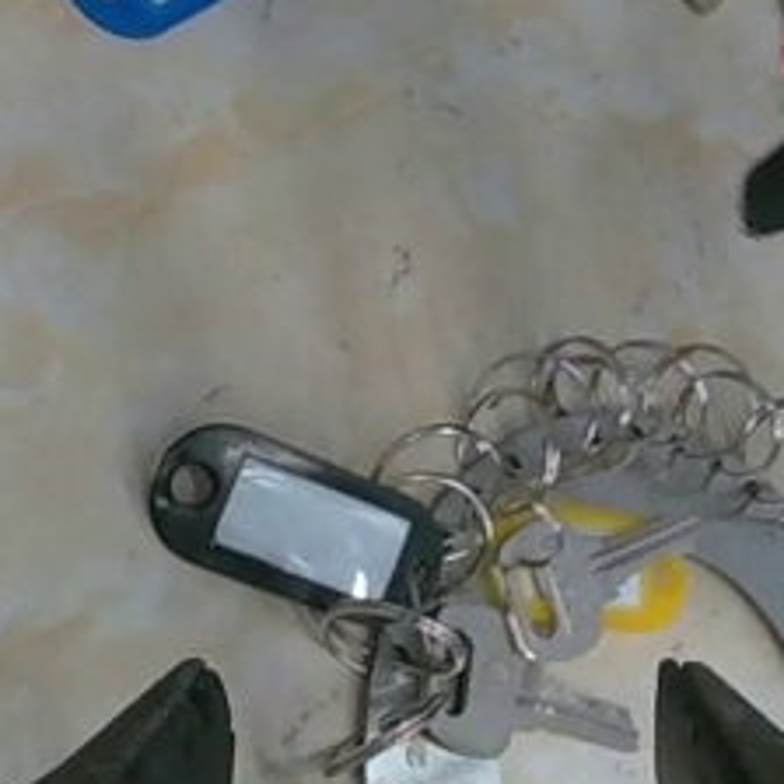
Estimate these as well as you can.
### Suppose this picture is shown in a mirrored, selfie-style preview. Does the silver key @ (509,698) appear on the right or left side of the black plastic key tag @ (246,505)?
(A) left (B) right
(A) left

### If this photo were rotated 180 degrees, which would then sit nearer the top edge, the black plastic key tag @ (246,505) or the silver key @ (509,698)?
(A) the silver key (B) the black plastic key tag
(A) the silver key

### Assuming the lens faces south, is the silver key @ (509,698) west or east of the black plastic key tag @ (246,505)?
(A) west (B) east
(A) west

